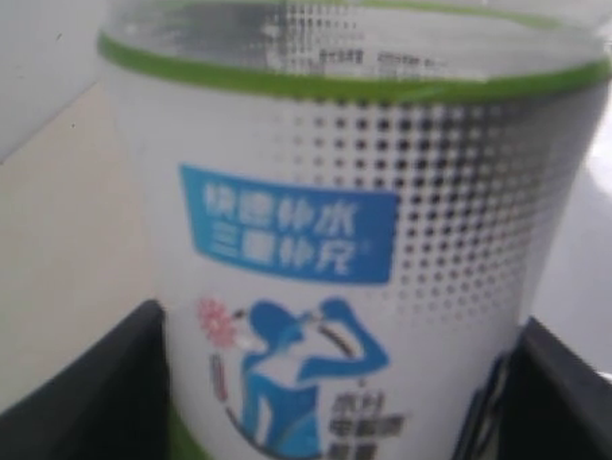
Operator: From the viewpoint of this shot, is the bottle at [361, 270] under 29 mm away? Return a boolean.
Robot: False
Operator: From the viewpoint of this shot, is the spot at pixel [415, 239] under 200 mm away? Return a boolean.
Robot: True
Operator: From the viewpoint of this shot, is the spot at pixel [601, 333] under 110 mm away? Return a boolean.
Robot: False
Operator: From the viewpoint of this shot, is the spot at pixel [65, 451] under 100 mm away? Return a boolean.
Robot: True
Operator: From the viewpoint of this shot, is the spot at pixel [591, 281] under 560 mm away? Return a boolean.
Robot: True
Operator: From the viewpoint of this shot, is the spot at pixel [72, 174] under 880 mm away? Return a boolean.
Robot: True
